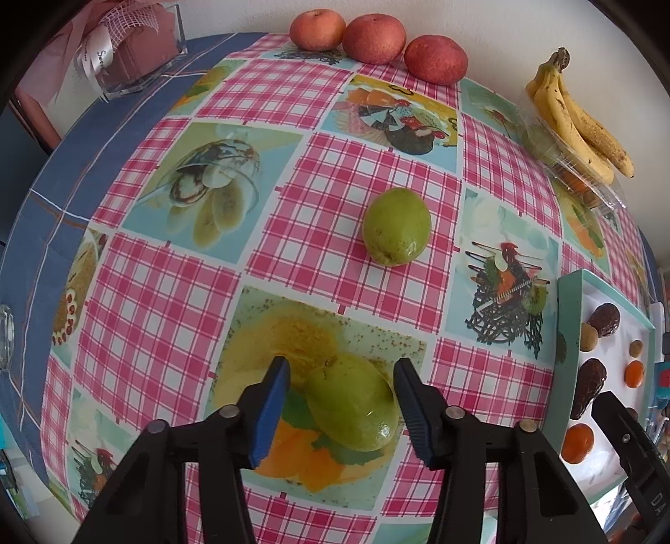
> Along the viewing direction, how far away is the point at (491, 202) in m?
0.172 m
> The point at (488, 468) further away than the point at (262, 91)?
nope
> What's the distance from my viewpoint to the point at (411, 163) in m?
0.171 m
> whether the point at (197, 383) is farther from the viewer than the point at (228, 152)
nope
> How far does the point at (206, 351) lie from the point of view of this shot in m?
0.131 m
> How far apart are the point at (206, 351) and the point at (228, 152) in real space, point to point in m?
0.144 m
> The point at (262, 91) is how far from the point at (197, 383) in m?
0.249 m
